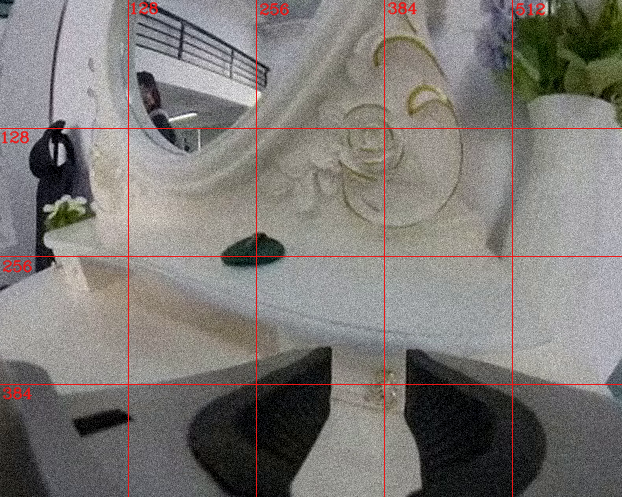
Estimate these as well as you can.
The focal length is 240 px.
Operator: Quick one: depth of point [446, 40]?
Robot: Approximately 152mm.
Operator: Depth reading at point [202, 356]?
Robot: Approximately 234mm.
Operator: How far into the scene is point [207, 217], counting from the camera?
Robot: Approximately 322mm.
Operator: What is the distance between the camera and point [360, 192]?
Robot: Approximately 224mm.
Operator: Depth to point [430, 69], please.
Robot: Approximately 160mm.
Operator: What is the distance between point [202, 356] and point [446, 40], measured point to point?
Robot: Approximately 391mm.
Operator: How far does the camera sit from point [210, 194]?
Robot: Approximately 302mm.
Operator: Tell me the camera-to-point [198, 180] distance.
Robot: Approximately 293mm.
